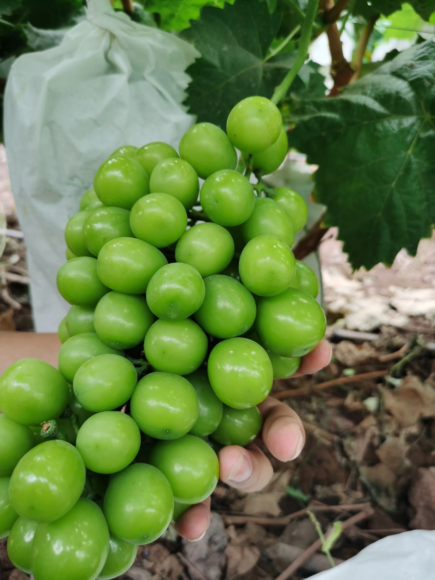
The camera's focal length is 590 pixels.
Input: How wide does the hand have to open to take the green grape near (47, 481)? (Unit: cm) Number only.
Output: 2.6
Input: How far from the camera would you say the green grape near (47, 481) is? (Unit: cm) Number only.
Output: 21.7
